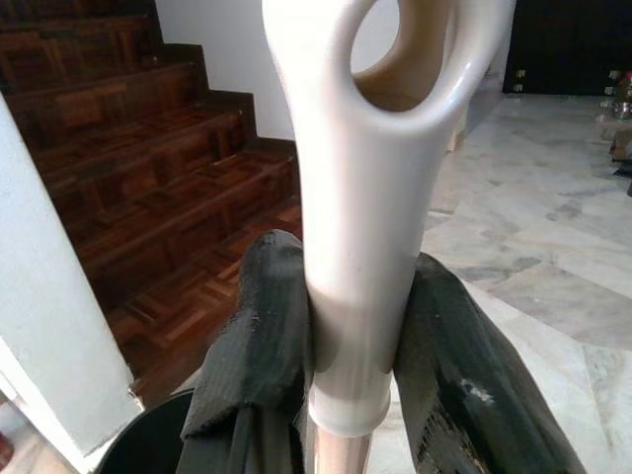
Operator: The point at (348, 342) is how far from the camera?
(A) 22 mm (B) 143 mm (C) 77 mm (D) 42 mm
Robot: (C)
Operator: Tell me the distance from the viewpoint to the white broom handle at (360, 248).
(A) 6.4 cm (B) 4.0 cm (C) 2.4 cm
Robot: (A)
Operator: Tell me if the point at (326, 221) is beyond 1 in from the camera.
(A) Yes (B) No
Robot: (A)
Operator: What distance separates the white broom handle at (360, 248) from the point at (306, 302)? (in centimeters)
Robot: 1.6 cm
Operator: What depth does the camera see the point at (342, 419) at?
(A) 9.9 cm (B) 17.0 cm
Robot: (A)
